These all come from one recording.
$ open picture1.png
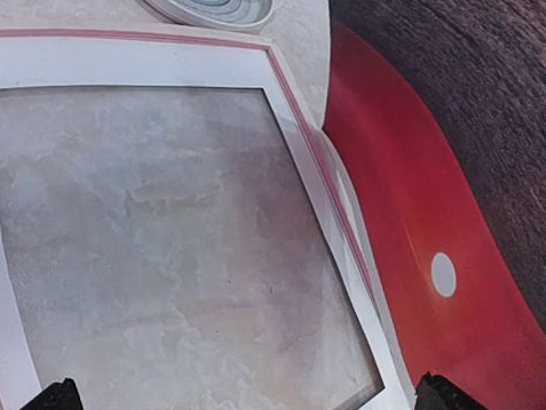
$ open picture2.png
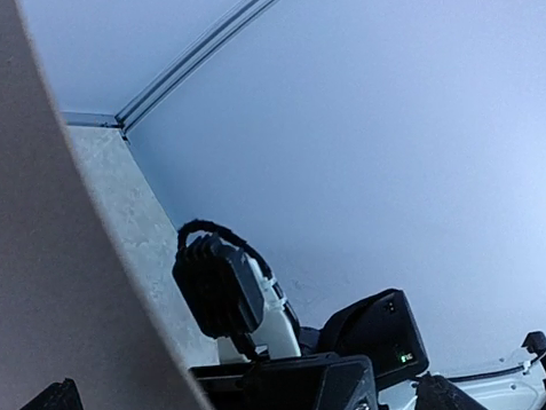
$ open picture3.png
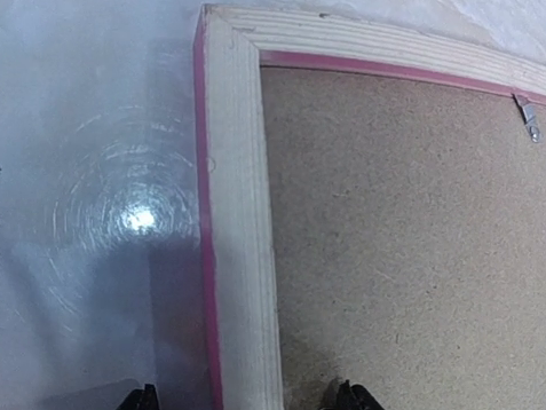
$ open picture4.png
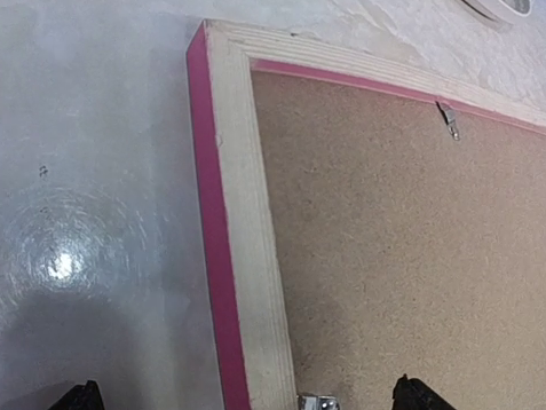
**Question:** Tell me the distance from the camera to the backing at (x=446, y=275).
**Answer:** 15.4 centimetres.

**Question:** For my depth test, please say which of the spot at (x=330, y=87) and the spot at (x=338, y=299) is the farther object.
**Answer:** The spot at (x=330, y=87) is the more distant one.

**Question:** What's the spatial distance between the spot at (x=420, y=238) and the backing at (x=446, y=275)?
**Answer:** ~2.1 centimetres

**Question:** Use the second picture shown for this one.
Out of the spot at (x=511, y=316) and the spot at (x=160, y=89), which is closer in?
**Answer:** the spot at (x=511, y=316)

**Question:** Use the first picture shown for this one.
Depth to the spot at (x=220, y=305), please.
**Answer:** About 27.6 centimetres from the camera.

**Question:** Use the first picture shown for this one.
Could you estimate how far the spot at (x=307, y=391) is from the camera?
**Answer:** 28.8 centimetres or so.

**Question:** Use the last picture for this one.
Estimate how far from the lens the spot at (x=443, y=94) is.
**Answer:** Roughly 17.8 centimetres.

